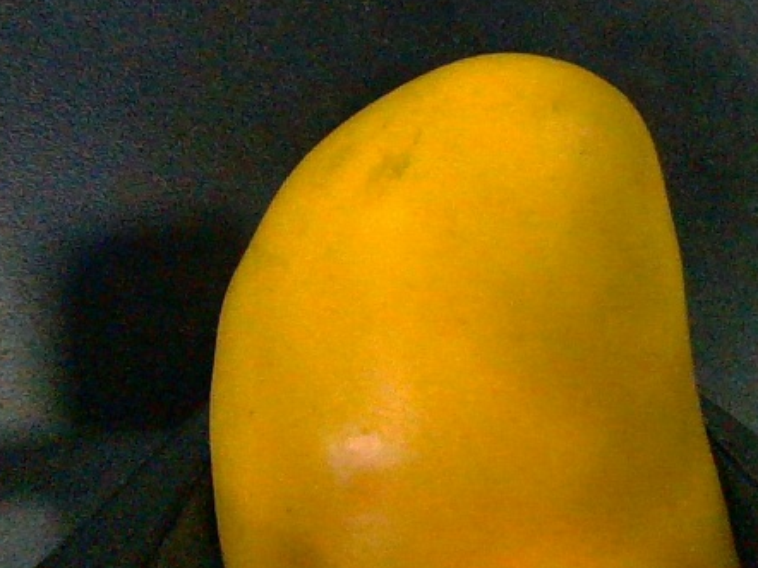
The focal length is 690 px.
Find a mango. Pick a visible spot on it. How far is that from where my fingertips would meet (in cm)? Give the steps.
Where the fingertips would meet: at (441, 398), depth ~ 10.0 cm
Mango: at (474, 393), depth ~ 6.7 cm
Forward = object depth - fingertip depth = 6.7 - 10.0 = -3.3 cm
Right of the fingertips ~ 0.1 cm
Down from the fingertips ~ -0.8 cm
Distance = sqrt(forward**2 + right**2 + down**2) = sqrt((-3.3)**2 + 0.1**2 + (-0.8)**2) = 3.4 cm
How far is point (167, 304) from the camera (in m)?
0.103
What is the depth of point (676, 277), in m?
0.081
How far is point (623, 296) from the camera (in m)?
0.073
